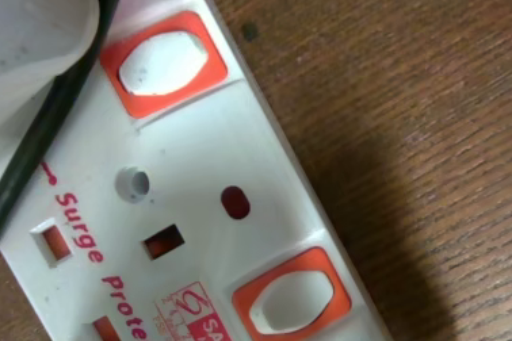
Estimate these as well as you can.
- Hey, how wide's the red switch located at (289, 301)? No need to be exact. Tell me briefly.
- Roughly 0.02 m.
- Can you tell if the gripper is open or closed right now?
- No, the gripper's state isn't clear.
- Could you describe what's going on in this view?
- A white power strip lies at an angle on a brown wood-grain surface. It has white switches in orange-red surrounds, socket holes and red lettering that includes the word "Surge". A dark cable and a white object, only partly in view, are at the upper left.
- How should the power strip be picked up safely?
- Hold its outer casing, avoiding the socket holes.
